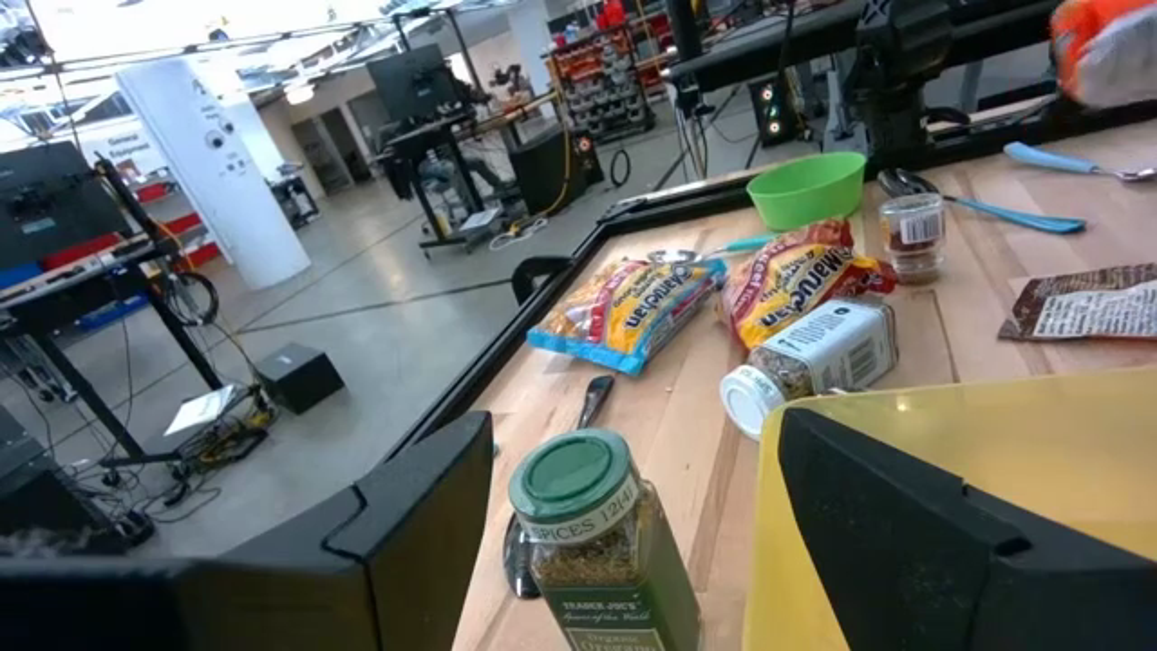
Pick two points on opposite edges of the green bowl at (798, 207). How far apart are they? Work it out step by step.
Physical size ≈ 10.3 cm
Edge pixels: (754, 203), (861, 179)
Size in pixels = √((861 - 754)² + (203 - 179)²) = 110 px
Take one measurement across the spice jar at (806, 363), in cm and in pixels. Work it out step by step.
Physical size ≈ 11.1 cm
Edge pixels: (725, 404), (893, 320)
Size in pixels = √((893 - 725)² + (404 - 320)²) = 188 px
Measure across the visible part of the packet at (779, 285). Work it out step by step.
Physical size ≈ 10.1 cm
Edge pixels: (719, 310), (855, 255)
Size in pixels = √((855 - 719)² + (310 - 255)²) = 147 px
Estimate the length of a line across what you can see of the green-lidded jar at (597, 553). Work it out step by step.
Physical size ≈ 5.2 cm
Edge pixels: (536, 576), (669, 527)
Size in pixels = √((669 - 536)² + (576 - 527)²) = 142 px
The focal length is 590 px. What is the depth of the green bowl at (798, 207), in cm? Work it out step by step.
Distance from the camera = focal length × physical size / size in pixels = 590 × 10.3 / 110 = 55.2 cm
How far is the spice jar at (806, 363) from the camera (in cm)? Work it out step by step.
Distance from the camera = focal length × physical size / size in pixels = 590 × 11.1 / 188 = 34.8 cm
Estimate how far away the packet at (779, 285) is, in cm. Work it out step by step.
Distance from the camera = focal length × physical size / size in pixels = 590 × 10.1 / 147 = 40.5 cm
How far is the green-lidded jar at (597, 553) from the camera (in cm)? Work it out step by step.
Distance from the camera = focal length × physical size / size in pixels = 590 × 5.2 / 142 = 21.6 cm
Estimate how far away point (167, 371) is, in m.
3.905
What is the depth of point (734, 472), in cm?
32.8
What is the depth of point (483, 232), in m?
4.905
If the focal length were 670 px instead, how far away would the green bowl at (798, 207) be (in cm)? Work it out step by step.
Distance from the camera = focal length × physical size / size in pixels = 670 × 10.3 / 110 = 62.7 cm
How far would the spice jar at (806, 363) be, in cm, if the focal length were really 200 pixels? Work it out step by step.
Distance from the camera = focal length × physical size / size in pixels = 200 × 11.1 / 188 = 11.8 cm
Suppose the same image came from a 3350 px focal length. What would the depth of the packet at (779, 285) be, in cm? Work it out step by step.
Distance from the camera = focal length × physical size / size in pixels = 3350 × 10.1 / 147 = 230.2 cm
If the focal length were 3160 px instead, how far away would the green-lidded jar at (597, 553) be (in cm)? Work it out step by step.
Distance from the camera = focal length × physical size / size in pixels = 3160 × 5.2 / 142 = 115.7 cm
